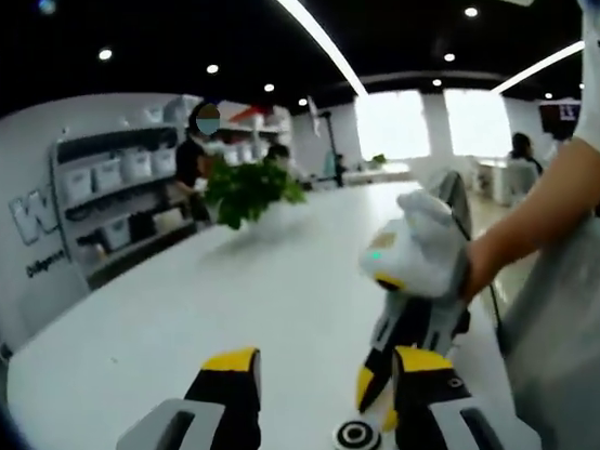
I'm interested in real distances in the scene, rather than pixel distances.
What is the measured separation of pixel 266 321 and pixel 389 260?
0.895 ft

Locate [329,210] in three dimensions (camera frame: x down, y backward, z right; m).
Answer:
(-0.071, -1.097, 0.142)

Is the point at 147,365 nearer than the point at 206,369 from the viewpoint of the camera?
No

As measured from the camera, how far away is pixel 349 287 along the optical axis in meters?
0.407

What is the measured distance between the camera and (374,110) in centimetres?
461.2

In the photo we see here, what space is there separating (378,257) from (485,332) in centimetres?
22.4

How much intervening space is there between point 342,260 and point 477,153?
17.287ft

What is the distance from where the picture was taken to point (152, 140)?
2.101 meters

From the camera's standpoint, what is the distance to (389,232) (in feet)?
0.543

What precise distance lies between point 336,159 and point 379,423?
6.786ft

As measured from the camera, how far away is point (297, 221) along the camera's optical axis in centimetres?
100.4

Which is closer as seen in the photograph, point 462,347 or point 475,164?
point 462,347

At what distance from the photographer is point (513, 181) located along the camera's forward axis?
102.73 inches

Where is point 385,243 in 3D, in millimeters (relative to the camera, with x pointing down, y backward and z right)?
(13, -159, 62)

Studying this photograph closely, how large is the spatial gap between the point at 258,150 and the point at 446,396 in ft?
12.313

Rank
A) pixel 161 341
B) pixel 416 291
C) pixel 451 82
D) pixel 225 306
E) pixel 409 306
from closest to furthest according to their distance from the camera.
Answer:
1. pixel 416 291
2. pixel 409 306
3. pixel 161 341
4. pixel 225 306
5. pixel 451 82

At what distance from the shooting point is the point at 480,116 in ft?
11.521

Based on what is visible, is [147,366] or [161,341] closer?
[147,366]

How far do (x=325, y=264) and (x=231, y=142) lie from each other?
3377 millimetres

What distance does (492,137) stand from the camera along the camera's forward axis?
3509 mm

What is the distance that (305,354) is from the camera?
0.265 m

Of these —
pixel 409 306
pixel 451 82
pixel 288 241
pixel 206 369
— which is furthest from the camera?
pixel 451 82

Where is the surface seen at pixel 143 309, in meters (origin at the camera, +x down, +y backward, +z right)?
(0.199, -0.448, -0.396)
